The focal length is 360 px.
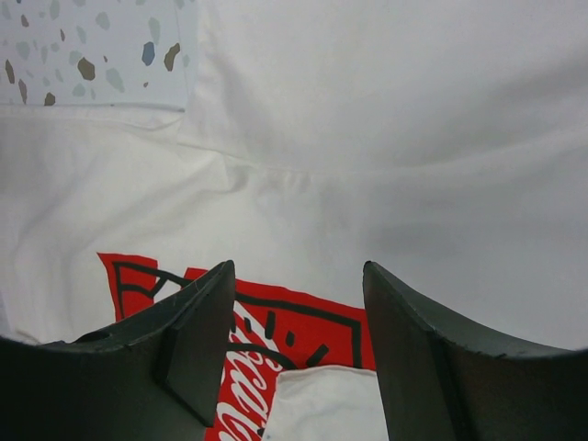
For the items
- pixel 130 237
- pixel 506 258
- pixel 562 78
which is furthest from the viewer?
pixel 130 237

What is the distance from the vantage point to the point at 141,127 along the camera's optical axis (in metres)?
0.266

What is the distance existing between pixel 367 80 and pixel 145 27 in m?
0.163

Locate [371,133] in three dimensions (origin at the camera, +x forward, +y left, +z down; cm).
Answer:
(18.9, -3.7, -4.8)

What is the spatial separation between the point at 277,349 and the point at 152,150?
0.171 metres

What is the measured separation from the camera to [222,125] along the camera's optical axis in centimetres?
23.2

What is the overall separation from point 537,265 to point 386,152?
9.0 cm

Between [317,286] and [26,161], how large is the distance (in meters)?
0.324

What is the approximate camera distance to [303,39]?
19.3 cm

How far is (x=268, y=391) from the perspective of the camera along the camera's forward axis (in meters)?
0.272

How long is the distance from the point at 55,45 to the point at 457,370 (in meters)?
0.365

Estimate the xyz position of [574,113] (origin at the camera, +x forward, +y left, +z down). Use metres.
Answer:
(0.149, -0.114, -0.047)

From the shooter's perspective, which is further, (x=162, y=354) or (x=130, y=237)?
(x=130, y=237)

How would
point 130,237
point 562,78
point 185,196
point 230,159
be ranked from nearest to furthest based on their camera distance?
point 562,78, point 230,159, point 185,196, point 130,237

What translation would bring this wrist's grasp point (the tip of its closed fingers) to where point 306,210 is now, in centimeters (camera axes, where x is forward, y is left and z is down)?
(6.9, -0.4, -2.7)

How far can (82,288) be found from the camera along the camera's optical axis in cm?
36.0

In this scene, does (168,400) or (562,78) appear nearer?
(168,400)

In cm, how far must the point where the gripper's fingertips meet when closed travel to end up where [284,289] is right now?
9.5

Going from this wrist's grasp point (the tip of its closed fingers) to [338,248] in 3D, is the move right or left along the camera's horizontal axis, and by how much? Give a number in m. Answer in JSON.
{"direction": "right", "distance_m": 0.023}

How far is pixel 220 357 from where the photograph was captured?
0.391ft

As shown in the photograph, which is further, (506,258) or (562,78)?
(506,258)

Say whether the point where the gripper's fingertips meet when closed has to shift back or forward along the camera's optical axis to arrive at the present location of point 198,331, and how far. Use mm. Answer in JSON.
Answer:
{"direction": "back", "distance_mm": 54}

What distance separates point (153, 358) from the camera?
67mm

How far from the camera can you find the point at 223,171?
0.791 ft

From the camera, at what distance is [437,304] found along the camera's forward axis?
96 mm

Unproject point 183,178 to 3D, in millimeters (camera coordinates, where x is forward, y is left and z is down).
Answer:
(260, 85, -34)
